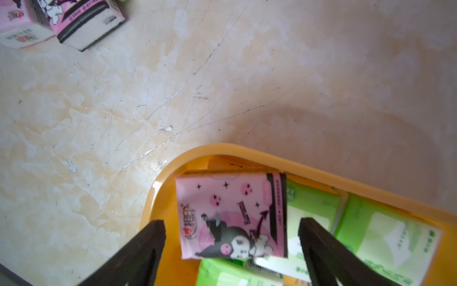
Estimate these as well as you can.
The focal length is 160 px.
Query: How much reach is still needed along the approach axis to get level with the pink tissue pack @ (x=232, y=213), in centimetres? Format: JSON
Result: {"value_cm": 0.9}
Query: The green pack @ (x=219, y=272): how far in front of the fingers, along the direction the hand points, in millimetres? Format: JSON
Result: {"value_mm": 12}
